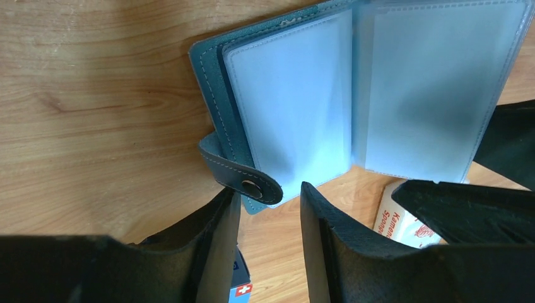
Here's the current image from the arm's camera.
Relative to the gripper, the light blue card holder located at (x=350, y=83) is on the right.
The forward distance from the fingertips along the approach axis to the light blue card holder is 3.2 cm.
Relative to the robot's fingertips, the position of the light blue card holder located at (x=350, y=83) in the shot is higher.
